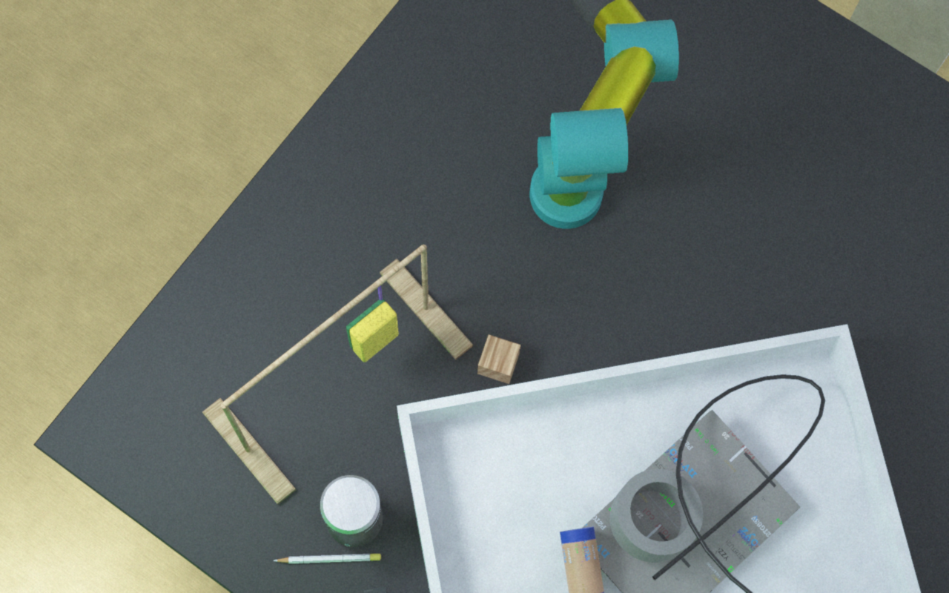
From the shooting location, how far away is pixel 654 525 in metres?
2.049

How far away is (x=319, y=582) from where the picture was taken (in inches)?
80.91

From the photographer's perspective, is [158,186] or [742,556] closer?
[742,556]

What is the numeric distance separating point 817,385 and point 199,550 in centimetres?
83.4

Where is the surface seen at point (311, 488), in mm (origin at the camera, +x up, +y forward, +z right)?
(-251, 2092, -213)

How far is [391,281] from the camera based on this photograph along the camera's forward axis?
7.117 ft

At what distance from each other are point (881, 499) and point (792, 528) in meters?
0.121

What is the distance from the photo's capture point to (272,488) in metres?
2.079

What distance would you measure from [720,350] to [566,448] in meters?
0.241

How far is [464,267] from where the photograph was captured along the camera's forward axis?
2.190 meters

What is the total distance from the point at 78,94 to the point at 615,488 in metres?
1.457

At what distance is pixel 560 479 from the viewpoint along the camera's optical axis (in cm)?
209.8

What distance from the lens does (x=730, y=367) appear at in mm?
2144

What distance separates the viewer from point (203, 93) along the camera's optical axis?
3021 millimetres

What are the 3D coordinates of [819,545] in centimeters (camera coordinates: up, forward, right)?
(-32.4, 207.8, 45.0)

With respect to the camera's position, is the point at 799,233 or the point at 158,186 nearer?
the point at 799,233

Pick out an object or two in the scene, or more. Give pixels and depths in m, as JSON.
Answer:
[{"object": "cube", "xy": [498, 359], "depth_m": 2.104}, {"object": "pencil", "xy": [331, 558], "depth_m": 2.057}]

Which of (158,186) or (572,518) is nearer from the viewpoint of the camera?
(572,518)
